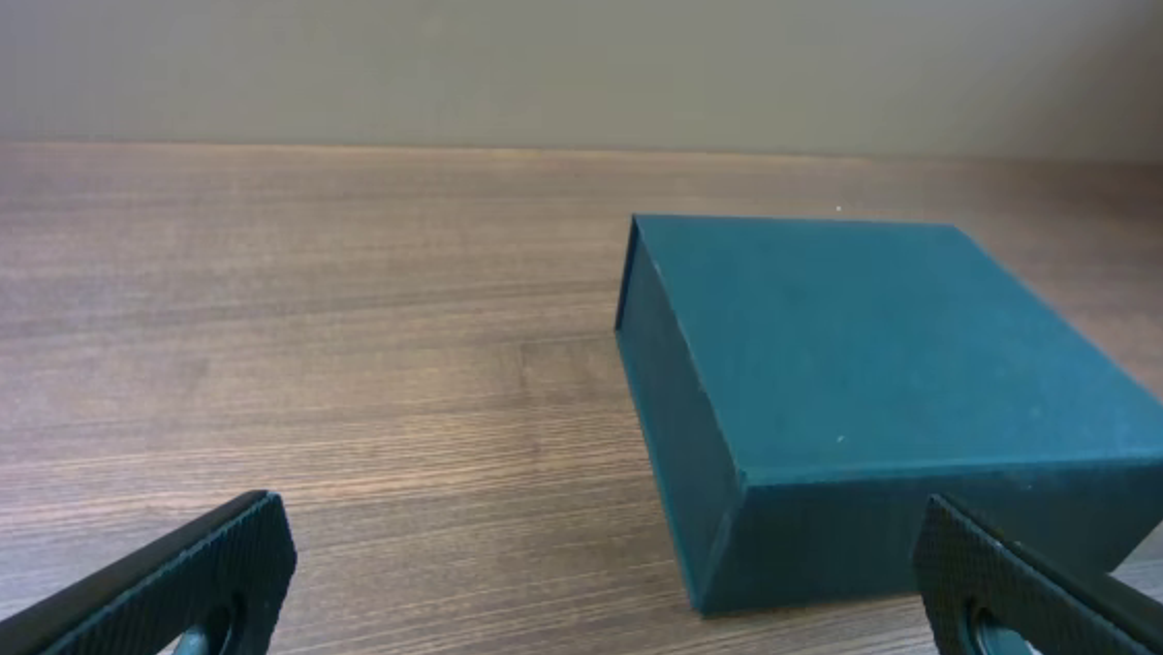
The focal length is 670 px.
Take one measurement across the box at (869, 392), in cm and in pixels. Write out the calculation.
Actual span ≈ 21.8 cm
Endpoints: (638, 418), (1116, 366)
Apparent span = √((1116 − 638)² + (418 − 366)²) = 481 px
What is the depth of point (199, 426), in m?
0.310
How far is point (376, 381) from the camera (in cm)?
34.8
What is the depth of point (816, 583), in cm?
26.3
